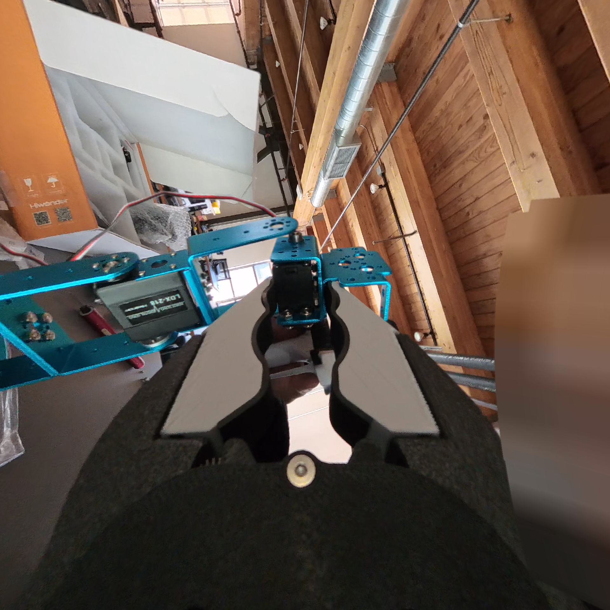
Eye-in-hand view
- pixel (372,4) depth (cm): 222.6
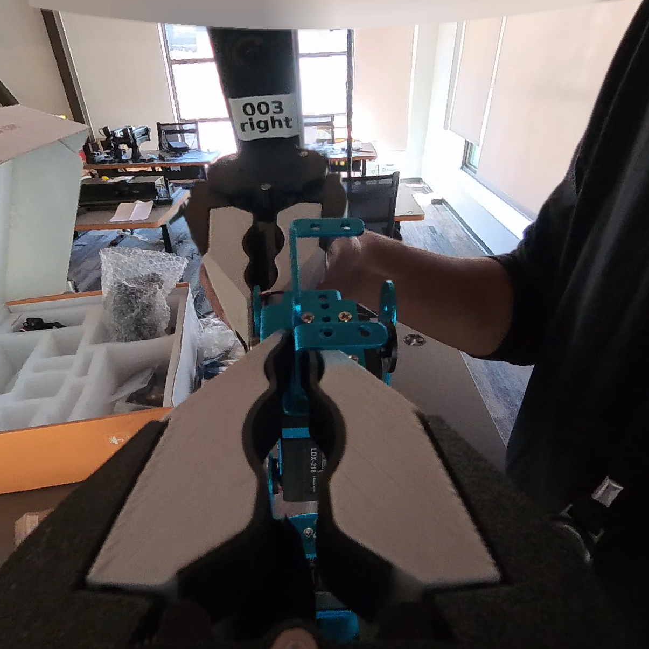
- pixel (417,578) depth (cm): 6.1
